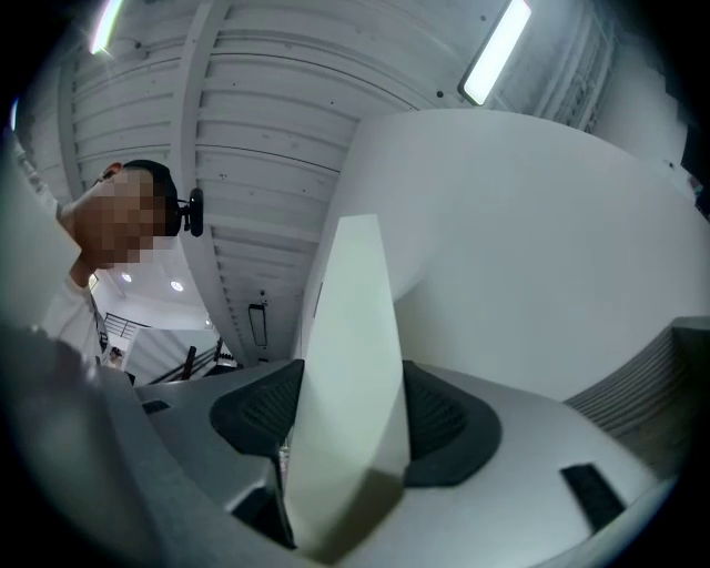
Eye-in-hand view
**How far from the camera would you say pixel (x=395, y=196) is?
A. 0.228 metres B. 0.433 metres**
B.

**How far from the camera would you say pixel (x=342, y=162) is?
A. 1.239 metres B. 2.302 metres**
A.

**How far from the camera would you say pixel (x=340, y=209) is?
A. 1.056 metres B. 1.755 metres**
A.

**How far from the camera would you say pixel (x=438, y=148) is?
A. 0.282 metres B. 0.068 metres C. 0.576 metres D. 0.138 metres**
A.

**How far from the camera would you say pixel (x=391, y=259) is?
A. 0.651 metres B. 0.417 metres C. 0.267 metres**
B.

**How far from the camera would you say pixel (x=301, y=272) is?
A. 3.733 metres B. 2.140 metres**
B.

